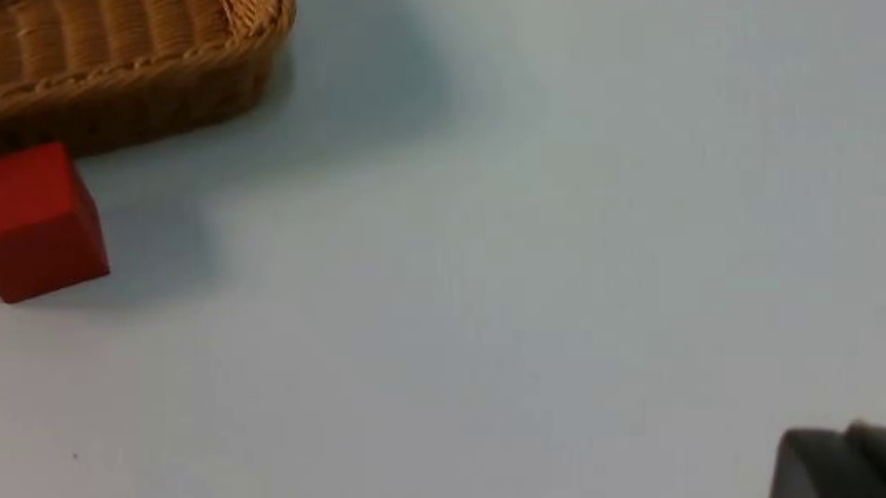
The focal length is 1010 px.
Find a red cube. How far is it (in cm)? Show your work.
Location: (29, 212)
Endpoints: (9, 156), (50, 289)
Size in pixels = sqrt((50 - 9)^2 + (289 - 156)^2) = 139 px
True size ≈ 6.6 cm
Distance = focal length * true size / size in pixels = 1010 * 6.6 / 139 = 48.0 cm
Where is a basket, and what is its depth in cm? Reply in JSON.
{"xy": [110, 12], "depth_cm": 63.2}
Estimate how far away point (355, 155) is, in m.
0.544
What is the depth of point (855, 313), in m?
0.463
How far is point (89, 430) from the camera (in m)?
0.444
